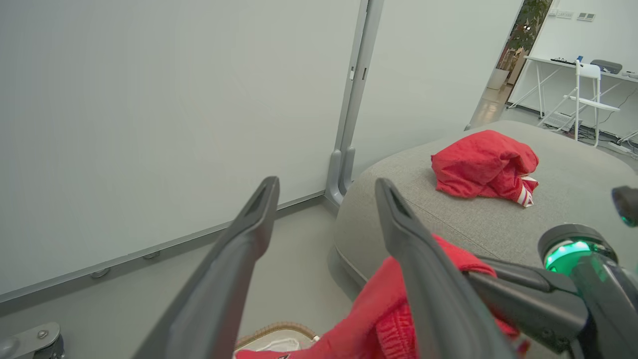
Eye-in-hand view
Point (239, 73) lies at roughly 19.7 inches from the camera.
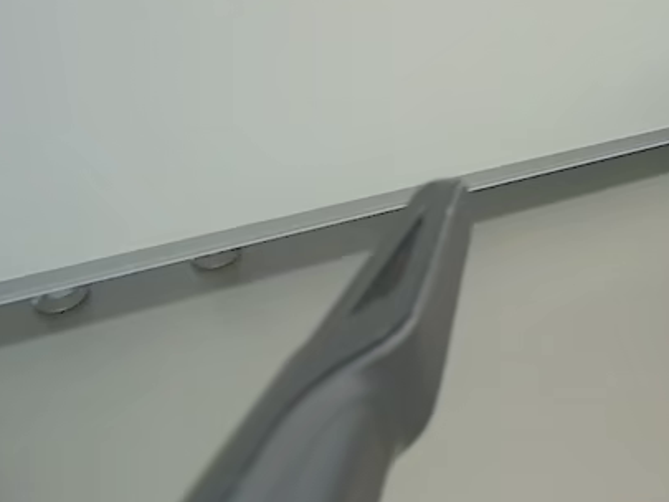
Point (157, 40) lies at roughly 20.9 inches from the camera.
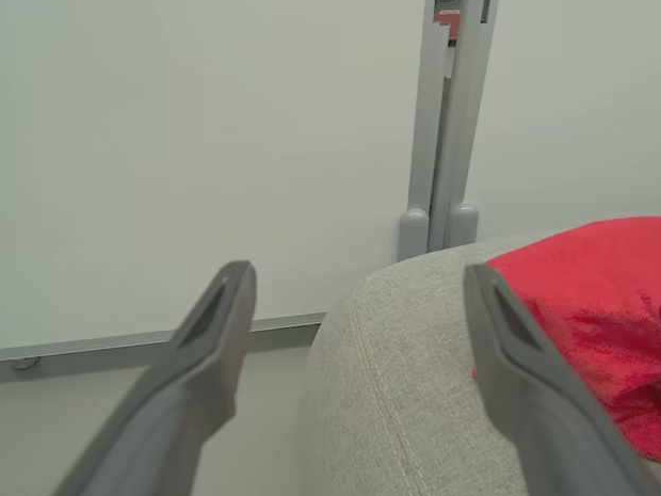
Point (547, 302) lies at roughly 9.2 inches from the camera.
